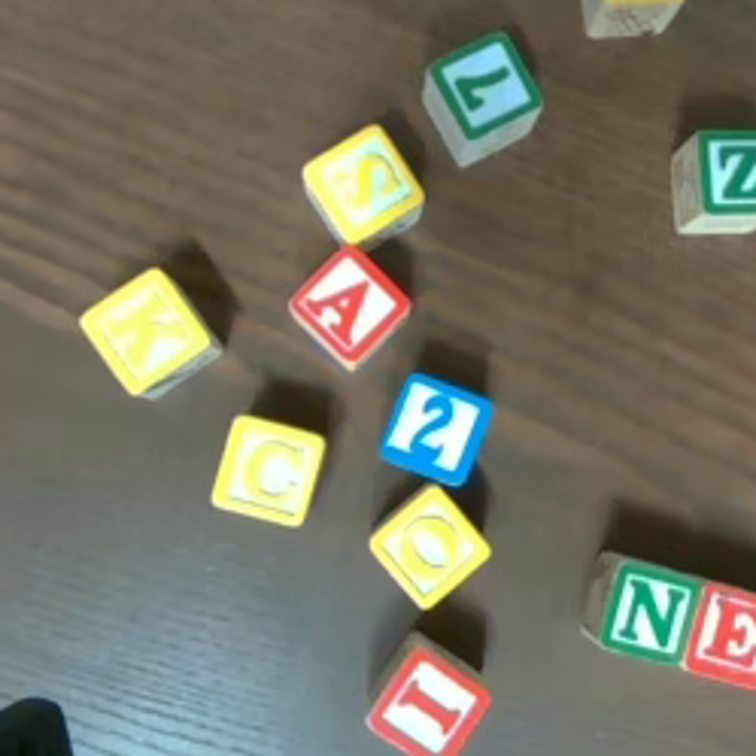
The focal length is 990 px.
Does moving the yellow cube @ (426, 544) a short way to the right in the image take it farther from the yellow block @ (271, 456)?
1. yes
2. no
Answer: 1
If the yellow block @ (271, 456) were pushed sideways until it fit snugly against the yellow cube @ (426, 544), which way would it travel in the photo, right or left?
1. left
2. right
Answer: 2
